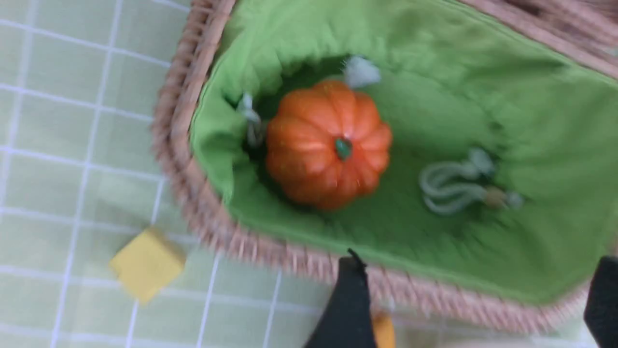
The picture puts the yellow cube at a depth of twenty-seven centimetres.
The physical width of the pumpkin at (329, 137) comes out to eight centimetres.
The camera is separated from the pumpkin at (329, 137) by twenty-seven centimetres.
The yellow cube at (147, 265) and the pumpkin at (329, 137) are fourteen centimetres apart.
